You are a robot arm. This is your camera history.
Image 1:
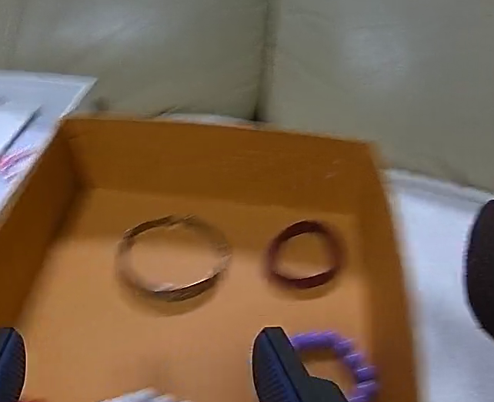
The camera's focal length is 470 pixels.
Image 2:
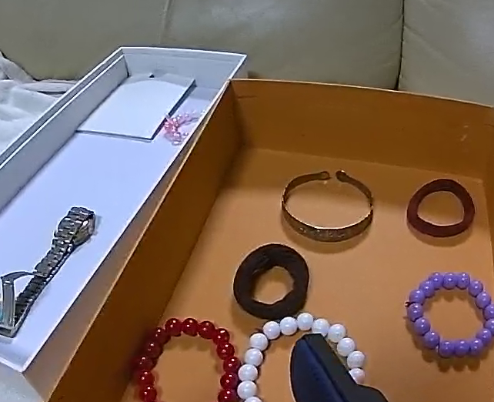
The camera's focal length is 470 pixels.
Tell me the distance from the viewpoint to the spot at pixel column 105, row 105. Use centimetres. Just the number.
42.9
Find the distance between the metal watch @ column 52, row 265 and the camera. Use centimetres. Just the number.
28.0
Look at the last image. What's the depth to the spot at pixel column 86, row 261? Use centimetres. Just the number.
28.9
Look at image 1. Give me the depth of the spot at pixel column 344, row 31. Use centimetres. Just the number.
40.9
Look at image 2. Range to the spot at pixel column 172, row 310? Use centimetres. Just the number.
26.3
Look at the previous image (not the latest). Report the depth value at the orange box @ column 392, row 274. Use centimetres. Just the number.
23.0
